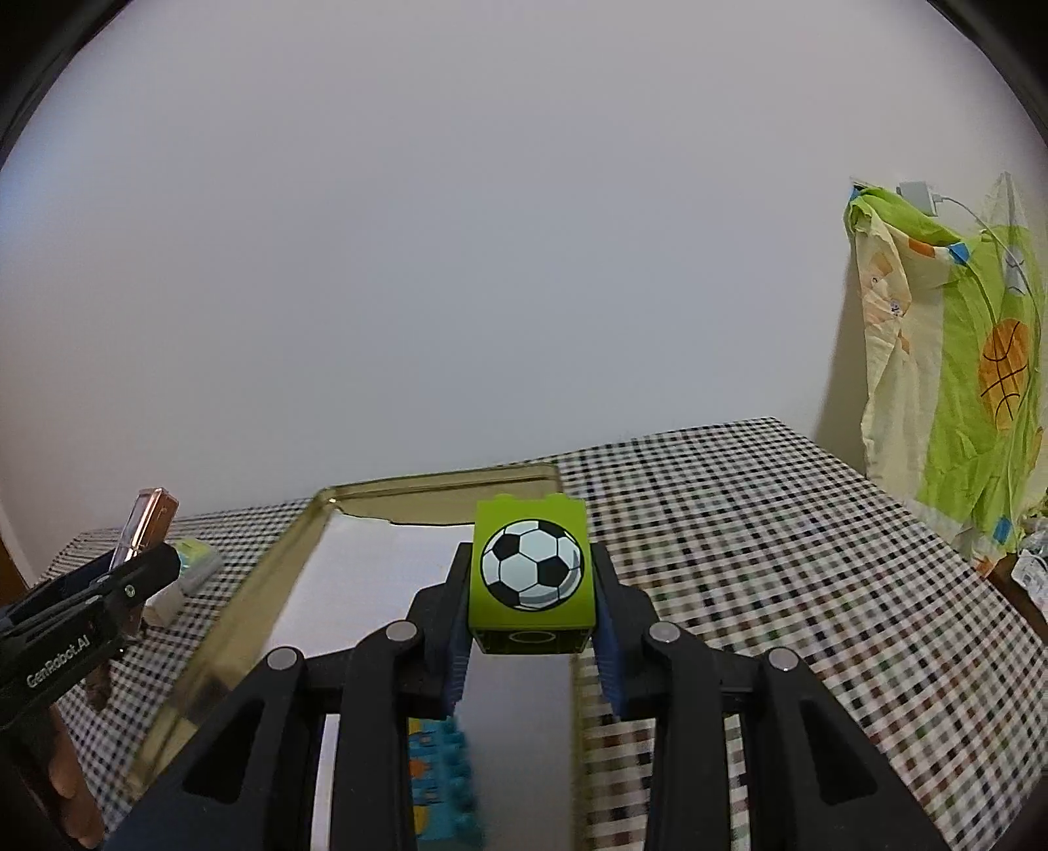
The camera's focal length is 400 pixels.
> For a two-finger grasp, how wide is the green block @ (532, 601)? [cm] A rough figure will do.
About 3 centimeters
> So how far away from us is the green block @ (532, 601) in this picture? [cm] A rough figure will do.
About 10 centimeters
